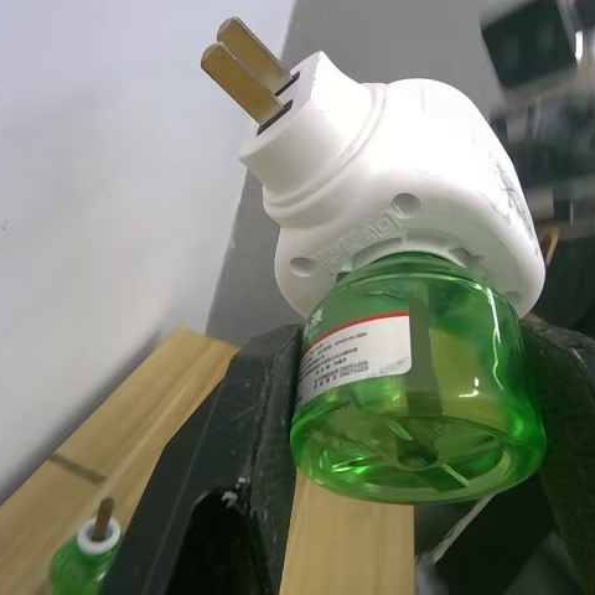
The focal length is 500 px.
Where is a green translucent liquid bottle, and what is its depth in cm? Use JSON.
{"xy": [414, 405], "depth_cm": 6.8}
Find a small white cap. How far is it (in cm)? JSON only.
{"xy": [92, 548], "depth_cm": 26.9}
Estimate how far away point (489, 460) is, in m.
0.078
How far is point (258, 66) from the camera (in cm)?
9.3
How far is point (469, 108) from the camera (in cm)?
10.7
